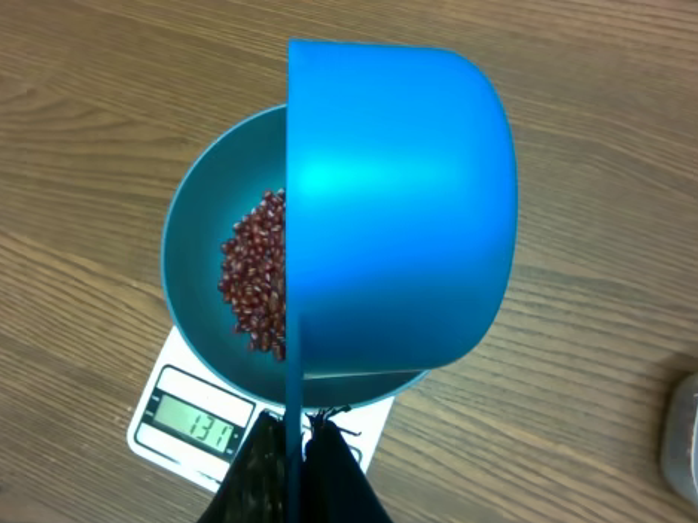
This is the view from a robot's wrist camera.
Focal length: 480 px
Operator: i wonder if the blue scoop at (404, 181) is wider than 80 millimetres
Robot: no
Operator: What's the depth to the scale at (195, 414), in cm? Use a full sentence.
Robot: The camera sees the scale at (195, 414) at a depth of 31.5 centimetres.
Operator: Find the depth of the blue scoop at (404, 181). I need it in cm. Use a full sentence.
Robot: The depth of the blue scoop at (404, 181) is 9.1 centimetres.
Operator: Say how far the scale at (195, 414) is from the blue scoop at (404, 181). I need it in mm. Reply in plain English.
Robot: Straight-line distance, the scale at (195, 414) to the blue scoop at (404, 181): 268 millimetres.
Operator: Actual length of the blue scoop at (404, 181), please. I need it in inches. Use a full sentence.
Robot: The object referred to as the blue scoop at (404, 181) is roughly 2.8 inches long.
